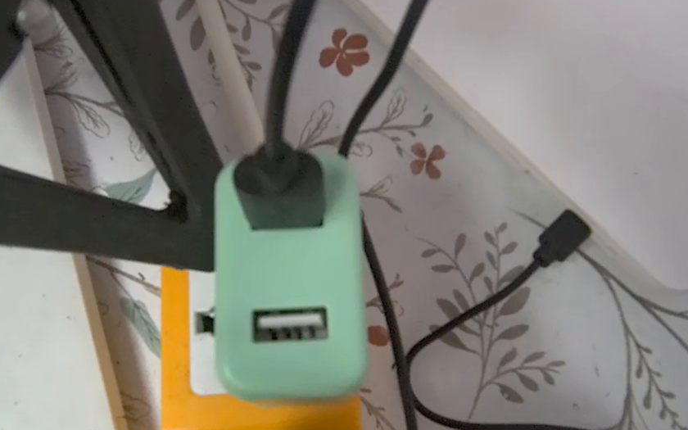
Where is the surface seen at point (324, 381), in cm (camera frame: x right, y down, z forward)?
(-0.3, 2.5, 8.5)

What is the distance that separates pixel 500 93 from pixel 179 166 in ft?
0.35

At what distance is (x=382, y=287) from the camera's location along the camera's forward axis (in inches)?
6.63

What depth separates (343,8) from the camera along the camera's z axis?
0.20 meters

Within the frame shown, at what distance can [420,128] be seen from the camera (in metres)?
0.19

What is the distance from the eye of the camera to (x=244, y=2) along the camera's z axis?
0.20 m

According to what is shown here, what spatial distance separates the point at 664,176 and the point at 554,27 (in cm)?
5.4

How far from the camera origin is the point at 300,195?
8.5 centimetres

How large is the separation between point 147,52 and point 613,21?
149 millimetres

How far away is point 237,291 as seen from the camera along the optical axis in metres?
0.09

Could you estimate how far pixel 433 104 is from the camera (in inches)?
7.47

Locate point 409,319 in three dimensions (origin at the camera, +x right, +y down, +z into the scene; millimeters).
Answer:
(20, 30, 167)

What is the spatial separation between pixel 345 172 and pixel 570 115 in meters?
0.11

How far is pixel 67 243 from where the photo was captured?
0.10 meters

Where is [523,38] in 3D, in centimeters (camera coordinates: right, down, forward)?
(5.6, -5.0, 18.2)

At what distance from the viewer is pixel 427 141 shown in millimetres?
186

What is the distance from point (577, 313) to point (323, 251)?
0.11 metres

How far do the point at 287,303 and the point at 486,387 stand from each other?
9.6 centimetres
